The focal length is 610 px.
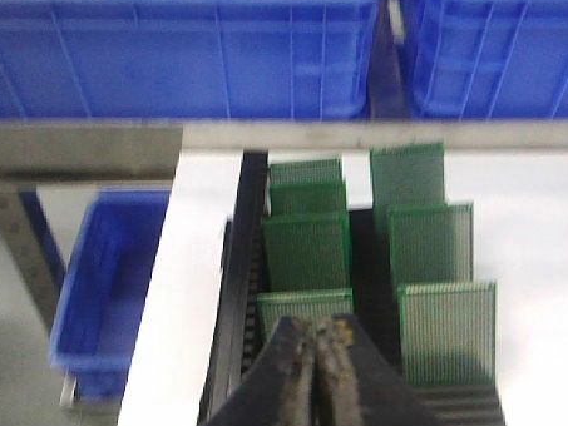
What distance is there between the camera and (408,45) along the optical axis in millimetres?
675

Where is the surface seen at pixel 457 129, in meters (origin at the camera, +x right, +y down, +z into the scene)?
(0.177, -0.085, 0.622)

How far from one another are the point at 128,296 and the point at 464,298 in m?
0.881

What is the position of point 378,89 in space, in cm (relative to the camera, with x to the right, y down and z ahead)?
(10.0, -13.2, 65.2)

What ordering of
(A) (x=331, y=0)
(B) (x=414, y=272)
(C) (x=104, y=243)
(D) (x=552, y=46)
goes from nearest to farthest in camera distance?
(B) (x=414, y=272) < (A) (x=331, y=0) < (D) (x=552, y=46) < (C) (x=104, y=243)

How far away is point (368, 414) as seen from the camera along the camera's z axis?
0.256 feet

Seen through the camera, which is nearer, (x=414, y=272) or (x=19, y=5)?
(x=414, y=272)

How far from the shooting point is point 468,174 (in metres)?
0.609

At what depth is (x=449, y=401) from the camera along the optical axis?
15.42 inches

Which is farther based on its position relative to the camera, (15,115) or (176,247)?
(15,115)

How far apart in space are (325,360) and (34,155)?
0.626m

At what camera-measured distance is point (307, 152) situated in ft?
2.104

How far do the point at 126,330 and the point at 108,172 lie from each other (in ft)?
1.636

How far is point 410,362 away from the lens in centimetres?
39.7

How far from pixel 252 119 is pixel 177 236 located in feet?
0.502

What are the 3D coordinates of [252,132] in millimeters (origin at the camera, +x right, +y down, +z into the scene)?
(-32, -83, 631)

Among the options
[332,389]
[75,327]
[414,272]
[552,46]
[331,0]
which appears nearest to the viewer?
[332,389]

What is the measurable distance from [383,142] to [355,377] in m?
0.562

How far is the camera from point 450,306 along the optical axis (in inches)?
14.93

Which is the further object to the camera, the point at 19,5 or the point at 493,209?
the point at 493,209

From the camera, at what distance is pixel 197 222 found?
1.850 feet

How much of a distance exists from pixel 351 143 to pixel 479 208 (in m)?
0.148

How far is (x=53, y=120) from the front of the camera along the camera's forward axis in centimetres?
63.4
